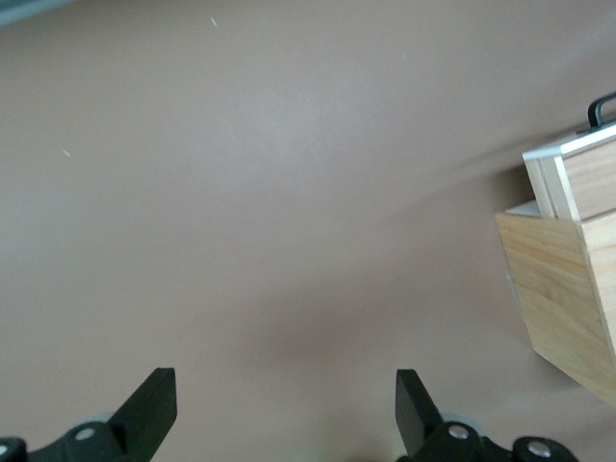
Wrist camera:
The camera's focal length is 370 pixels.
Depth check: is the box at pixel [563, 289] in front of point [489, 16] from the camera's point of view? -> yes
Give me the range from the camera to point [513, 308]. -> approximately 0.638 m
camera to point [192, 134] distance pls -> approximately 0.595 m
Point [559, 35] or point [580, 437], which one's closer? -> point [559, 35]
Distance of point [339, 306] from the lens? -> approximately 0.636 m
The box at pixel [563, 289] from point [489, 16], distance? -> approximately 0.424 m
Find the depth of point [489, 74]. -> approximately 0.587 m
